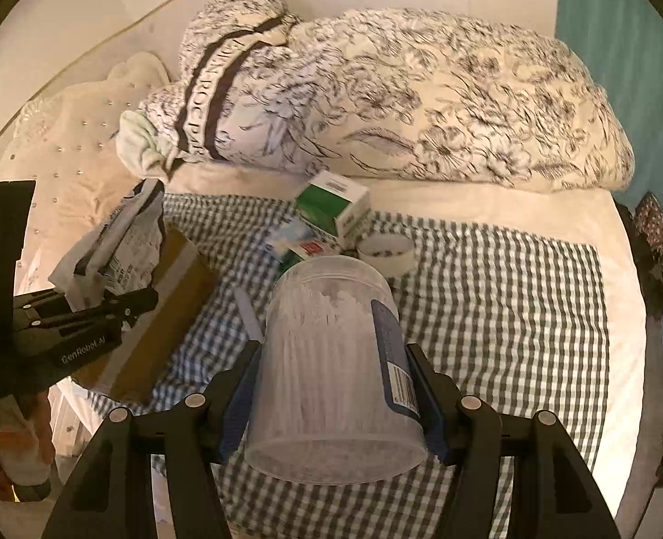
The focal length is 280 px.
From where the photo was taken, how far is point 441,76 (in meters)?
0.379

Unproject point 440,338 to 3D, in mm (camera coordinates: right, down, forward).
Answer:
(142, 90, 335)

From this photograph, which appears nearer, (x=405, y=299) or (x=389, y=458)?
(x=389, y=458)

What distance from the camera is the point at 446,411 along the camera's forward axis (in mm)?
70

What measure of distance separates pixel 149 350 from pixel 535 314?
1.806 feet

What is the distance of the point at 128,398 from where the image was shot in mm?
287

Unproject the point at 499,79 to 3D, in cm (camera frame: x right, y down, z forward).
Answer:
(30.6, -35.0, 34.8)

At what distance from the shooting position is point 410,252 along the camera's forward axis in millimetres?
396

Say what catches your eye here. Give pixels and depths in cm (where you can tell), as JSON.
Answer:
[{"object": "floral duvet", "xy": [402, 99], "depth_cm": 40.6}, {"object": "white tape roll", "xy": [386, 250]}, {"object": "green-and-white carton", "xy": [329, 207], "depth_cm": 39.2}, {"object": "checked cloth", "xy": [492, 310], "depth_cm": 33.4}]

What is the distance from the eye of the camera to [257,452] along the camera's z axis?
2.90 inches

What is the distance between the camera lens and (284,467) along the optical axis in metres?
0.083

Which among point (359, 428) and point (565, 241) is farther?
point (565, 241)

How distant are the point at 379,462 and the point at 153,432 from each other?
7.6 cm

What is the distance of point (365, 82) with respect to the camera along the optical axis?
0.411 metres

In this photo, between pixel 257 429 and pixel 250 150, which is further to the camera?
pixel 250 150

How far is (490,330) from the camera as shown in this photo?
322 mm

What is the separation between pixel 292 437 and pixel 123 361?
1.128 ft

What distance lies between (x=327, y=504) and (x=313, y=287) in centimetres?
28.8
